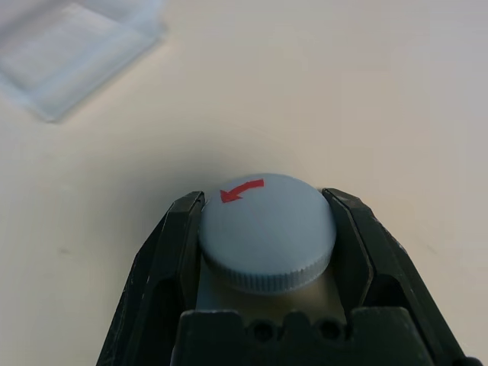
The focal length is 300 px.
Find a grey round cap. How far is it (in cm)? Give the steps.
Location: (268, 225)
Edges: (202, 249), (332, 217)
Span in the image = √((332 − 202)² + (249 − 217)²) = 134 px
Physical span ≈ 4.7 cm
Distance from the camera = focal length × physical span / span in the image = 300 × 4.7 / 134 = 10.5 cm
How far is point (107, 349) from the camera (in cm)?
6.3
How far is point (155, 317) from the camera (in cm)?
7.2
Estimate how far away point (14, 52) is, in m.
0.218
